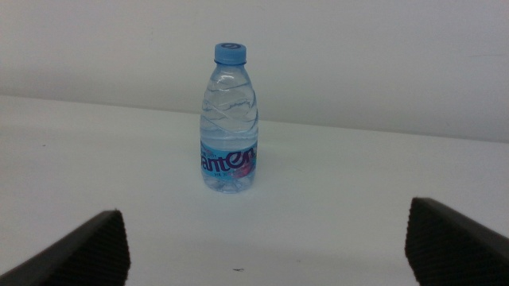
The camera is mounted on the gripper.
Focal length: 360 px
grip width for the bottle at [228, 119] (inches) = 2.3
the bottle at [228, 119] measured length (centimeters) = 16.2
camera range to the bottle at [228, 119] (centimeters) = 35.8
